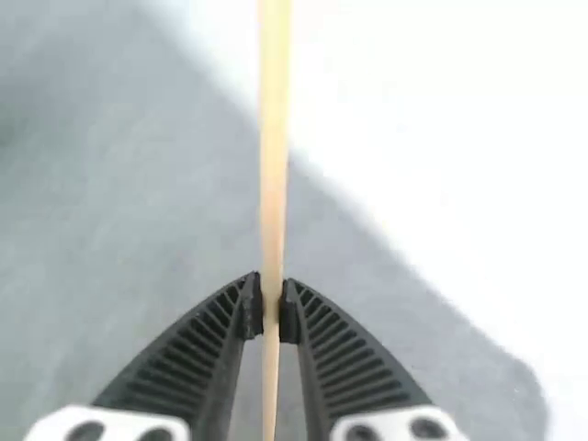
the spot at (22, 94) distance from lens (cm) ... 36.8
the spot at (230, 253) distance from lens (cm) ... 40.4
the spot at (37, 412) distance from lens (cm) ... 27.1
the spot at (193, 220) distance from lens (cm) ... 40.0
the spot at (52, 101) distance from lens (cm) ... 38.1
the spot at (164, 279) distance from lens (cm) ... 35.6
